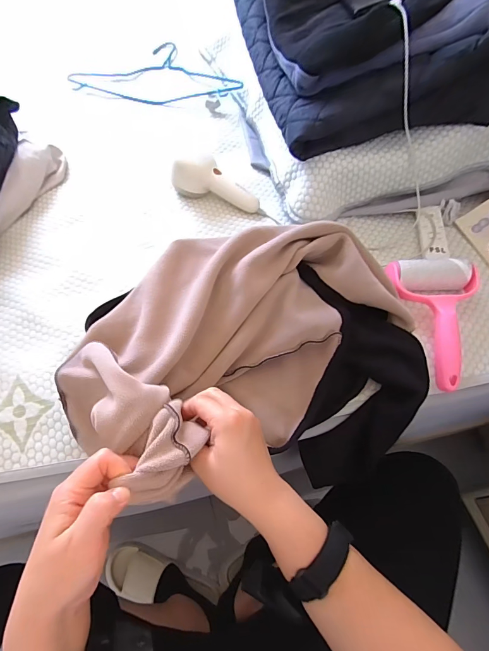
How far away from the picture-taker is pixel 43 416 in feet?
1.347

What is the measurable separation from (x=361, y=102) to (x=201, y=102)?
1.289 ft

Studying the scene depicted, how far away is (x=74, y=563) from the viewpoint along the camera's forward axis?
20.6 cm

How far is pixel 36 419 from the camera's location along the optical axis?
408 mm

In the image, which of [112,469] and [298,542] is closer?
[112,469]

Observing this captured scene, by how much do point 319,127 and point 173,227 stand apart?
0.259 meters

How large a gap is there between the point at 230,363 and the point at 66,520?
25.0 centimetres

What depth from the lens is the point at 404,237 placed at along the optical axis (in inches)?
25.25

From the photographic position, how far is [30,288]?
0.528m

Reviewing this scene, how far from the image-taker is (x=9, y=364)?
0.448m

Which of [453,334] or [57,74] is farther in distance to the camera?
[57,74]

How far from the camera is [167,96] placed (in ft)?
2.803

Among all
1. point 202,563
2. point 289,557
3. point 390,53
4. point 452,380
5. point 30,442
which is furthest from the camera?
point 202,563

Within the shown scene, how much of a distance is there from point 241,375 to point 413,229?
15.75 inches

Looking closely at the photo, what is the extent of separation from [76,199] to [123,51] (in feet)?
1.591

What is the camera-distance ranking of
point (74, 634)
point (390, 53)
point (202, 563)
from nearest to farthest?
point (74, 634) → point (390, 53) → point (202, 563)

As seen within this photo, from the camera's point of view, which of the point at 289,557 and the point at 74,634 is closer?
the point at 74,634

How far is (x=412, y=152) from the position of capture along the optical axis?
62.1 centimetres

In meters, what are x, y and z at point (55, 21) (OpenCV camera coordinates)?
(-0.473, -0.722, 0.976)

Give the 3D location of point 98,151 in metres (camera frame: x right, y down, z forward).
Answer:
(-0.293, -0.329, 0.744)

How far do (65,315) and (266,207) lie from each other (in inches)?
15.34

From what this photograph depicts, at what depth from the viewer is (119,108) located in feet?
2.696

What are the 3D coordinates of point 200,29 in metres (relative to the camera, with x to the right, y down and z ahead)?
(-0.119, -0.693, 0.997)
